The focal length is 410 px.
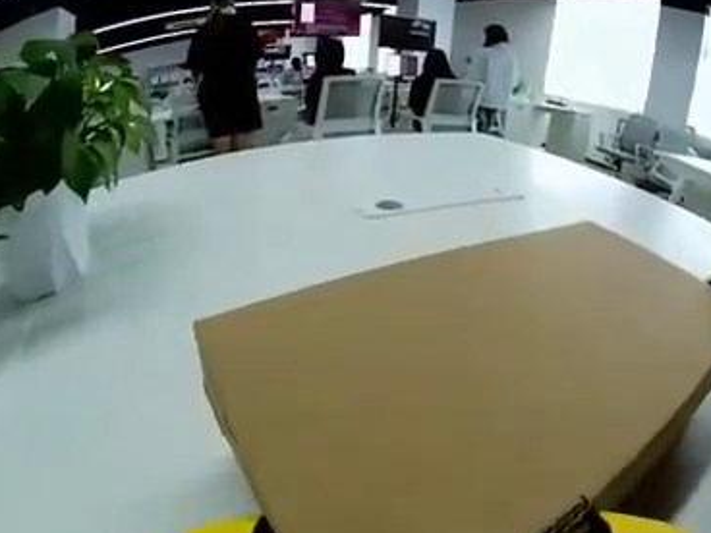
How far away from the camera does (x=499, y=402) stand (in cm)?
12.6

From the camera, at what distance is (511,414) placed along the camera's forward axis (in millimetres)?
121

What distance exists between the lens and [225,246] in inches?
19.08

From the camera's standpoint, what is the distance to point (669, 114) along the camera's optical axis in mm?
3630

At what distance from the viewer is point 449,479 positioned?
10.1cm

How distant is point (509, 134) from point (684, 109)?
229.1 centimetres

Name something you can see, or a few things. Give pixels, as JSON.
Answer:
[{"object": "plant", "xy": [31, 128]}]

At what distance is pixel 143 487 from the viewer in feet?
0.645

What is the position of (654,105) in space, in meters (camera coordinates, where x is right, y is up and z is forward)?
(3.470, 2.223, 3.785)

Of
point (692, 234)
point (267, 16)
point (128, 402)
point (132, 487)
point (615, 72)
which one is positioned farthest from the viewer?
point (267, 16)

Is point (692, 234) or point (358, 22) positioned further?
point (358, 22)

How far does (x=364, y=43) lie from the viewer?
4.635 metres

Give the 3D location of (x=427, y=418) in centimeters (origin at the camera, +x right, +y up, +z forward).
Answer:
(2.2, -4.8, 12.2)

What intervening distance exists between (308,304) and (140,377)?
194 millimetres

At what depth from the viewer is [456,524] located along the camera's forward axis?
88 mm

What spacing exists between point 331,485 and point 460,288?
11.6cm

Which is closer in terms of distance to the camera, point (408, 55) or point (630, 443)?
point (630, 443)

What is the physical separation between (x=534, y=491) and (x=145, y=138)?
0.567 meters
